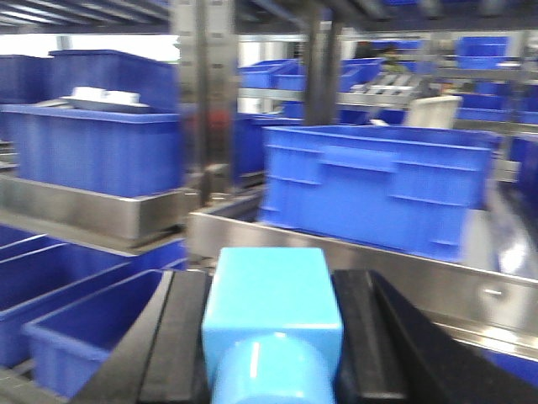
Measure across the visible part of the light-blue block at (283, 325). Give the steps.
True size ≈ 3.0 cm
Opposite edges: (203, 325), (342, 325)
Size in the image = 342 - 203 = 139 px
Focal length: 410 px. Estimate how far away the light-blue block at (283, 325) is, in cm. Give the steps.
Distance = focal length · true size / size in the image = 410 · 3.0 / 139 = 8.8 cm
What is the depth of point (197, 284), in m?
0.105
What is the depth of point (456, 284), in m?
0.547
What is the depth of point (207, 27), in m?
0.728
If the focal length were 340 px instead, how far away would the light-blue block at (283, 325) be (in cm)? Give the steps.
Distance = focal length · true size / size in the image = 340 · 3.0 / 139 = 7.3 cm
